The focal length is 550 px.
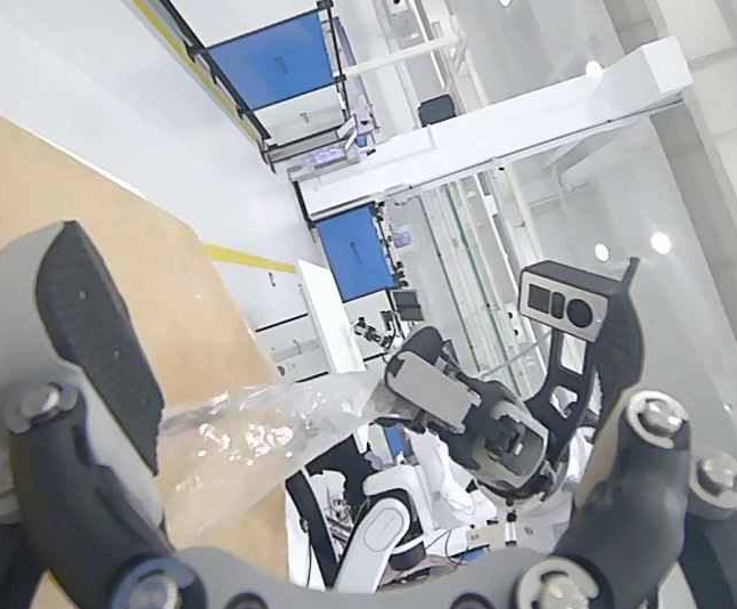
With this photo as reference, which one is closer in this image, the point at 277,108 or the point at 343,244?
the point at 277,108

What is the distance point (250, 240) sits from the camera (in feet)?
13.653

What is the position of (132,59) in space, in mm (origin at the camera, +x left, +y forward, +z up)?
(1193, 2584, 1228)

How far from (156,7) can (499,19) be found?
7.234 m

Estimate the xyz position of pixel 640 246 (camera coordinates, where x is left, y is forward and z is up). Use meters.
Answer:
(-4.515, 8.988, 0.948)

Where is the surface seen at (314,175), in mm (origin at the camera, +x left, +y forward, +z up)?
(741, 7526, 1819)

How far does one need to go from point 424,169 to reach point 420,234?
2.770 m

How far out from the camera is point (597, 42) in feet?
26.306

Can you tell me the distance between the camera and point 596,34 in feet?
26.221

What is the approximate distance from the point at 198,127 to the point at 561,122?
18.634 ft

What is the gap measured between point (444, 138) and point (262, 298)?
4.685 meters

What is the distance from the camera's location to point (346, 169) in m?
7.552

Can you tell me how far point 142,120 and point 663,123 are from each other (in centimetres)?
793.5

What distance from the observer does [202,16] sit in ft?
10.965

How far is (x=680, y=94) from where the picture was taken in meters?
7.066

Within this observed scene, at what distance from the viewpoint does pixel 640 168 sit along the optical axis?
872.7cm

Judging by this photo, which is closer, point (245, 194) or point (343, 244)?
point (245, 194)

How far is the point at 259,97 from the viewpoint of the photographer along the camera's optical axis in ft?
15.577

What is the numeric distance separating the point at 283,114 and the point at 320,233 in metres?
2.569

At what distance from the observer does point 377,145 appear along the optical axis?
757.9cm

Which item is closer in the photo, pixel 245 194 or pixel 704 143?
pixel 245 194
